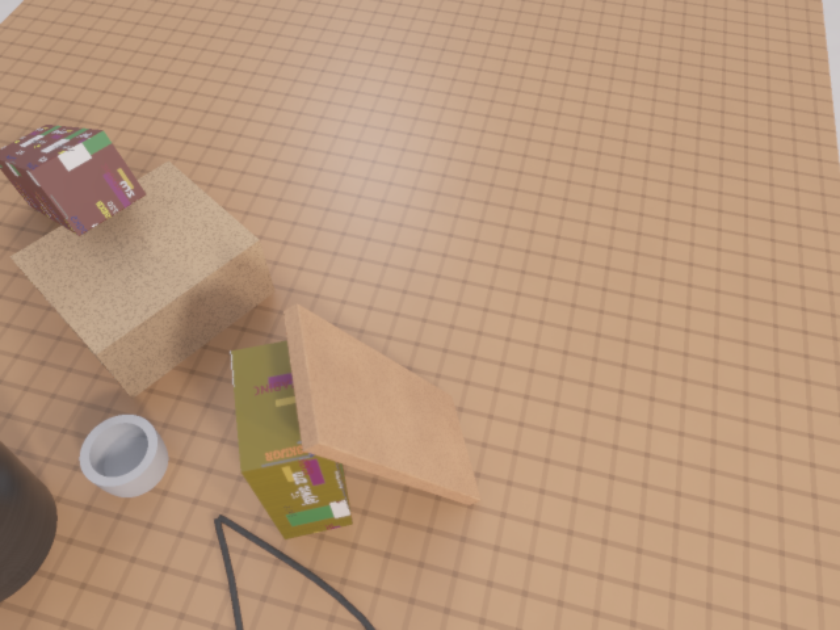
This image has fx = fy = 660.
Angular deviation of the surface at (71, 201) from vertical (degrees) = 30
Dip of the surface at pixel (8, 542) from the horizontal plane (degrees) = 85
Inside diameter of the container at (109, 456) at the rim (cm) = 3
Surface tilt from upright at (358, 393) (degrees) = 31
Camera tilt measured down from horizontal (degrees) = 57
